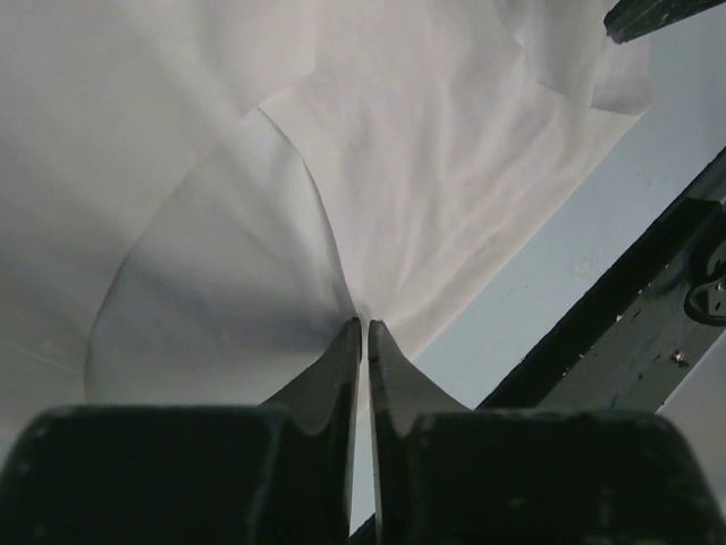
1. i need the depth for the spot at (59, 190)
9.8 centimeters
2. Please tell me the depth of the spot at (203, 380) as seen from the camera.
13.2 centimeters
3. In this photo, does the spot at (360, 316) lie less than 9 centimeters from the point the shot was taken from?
no
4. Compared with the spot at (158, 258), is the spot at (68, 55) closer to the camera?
yes
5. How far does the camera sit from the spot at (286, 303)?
13.8 centimeters
